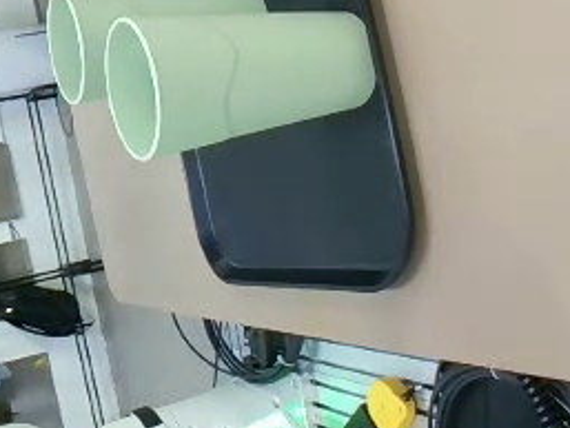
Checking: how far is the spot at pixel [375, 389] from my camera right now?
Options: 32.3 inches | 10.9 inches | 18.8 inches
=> 32.3 inches
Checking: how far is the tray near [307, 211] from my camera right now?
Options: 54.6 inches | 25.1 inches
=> 25.1 inches
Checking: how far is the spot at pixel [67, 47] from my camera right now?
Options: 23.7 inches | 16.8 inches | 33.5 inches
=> 23.7 inches
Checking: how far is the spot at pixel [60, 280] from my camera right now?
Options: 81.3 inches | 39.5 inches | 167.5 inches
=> 167.5 inches
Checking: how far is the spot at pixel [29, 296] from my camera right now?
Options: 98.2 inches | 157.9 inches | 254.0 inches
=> 157.9 inches
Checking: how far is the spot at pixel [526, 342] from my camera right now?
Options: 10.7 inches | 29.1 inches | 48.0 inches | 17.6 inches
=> 17.6 inches
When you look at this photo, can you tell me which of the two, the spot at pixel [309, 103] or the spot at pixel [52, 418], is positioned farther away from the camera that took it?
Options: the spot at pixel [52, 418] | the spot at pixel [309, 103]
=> the spot at pixel [52, 418]
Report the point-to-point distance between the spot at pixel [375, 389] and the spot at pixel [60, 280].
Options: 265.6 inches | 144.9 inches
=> 144.9 inches
